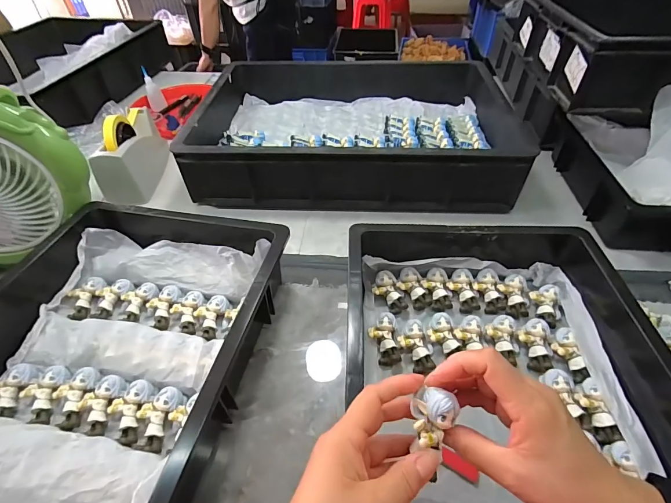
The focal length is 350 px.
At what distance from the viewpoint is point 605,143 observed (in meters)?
0.65

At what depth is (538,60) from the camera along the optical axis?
2.373 feet

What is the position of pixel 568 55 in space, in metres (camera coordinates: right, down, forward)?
(0.401, -0.337, 0.605)

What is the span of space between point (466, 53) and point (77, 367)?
2.32 meters

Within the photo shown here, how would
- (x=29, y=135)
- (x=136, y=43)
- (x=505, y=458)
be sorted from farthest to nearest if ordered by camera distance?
(x=136, y=43) → (x=29, y=135) → (x=505, y=458)

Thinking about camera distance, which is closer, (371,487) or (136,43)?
(371,487)

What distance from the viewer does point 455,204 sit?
0.61 metres

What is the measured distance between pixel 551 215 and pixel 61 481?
734 millimetres

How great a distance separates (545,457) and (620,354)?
0.26 metres

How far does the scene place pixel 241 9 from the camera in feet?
4.68

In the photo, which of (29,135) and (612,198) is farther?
(612,198)

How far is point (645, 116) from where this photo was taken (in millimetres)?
567

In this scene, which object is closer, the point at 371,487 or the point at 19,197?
the point at 371,487

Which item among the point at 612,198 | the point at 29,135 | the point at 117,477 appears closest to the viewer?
the point at 117,477

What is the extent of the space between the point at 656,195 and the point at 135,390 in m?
0.72

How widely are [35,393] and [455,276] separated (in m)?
0.51

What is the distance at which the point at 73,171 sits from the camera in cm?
47.9

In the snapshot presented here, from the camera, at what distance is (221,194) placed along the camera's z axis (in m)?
0.61

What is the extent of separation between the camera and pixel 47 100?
2.472 ft

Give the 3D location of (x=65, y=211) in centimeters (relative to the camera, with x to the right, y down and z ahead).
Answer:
(-38.2, -5.7, 49.8)

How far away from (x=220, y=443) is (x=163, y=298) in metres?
0.20

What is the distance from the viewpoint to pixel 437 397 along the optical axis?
249 millimetres

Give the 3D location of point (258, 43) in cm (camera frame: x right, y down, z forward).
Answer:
(-33.2, -89.3, 150.8)
